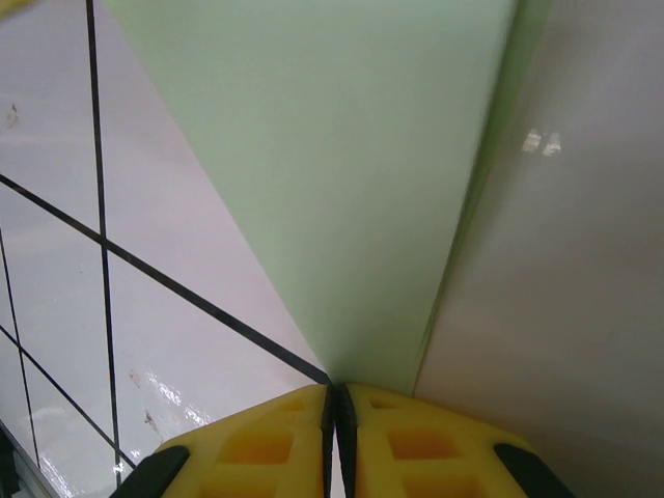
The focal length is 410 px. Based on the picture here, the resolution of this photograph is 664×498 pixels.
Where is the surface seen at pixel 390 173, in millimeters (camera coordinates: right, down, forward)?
(10, -14, 72)

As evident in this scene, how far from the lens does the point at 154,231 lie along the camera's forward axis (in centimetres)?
12.2

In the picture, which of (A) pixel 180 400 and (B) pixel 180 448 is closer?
(B) pixel 180 448

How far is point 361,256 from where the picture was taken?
0.080m

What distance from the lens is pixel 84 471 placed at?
215mm

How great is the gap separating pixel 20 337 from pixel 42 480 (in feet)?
0.383

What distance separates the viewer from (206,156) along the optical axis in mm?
100

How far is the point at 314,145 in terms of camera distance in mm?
80

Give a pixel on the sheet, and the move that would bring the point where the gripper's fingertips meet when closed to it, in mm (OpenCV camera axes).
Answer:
(352, 157), offset (2, -52, -17)

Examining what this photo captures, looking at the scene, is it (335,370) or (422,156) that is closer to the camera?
(422,156)

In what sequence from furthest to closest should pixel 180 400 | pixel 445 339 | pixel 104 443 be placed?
pixel 104 443
pixel 180 400
pixel 445 339

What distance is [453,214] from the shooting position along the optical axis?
0.222 feet

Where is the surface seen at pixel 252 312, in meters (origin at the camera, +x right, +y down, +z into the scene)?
(-0.020, 0.015, 0.105)

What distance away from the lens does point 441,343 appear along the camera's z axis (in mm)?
76

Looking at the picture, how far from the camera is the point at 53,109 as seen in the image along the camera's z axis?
0.139 m

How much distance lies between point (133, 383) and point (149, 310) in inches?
1.56

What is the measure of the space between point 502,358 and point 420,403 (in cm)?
1.8
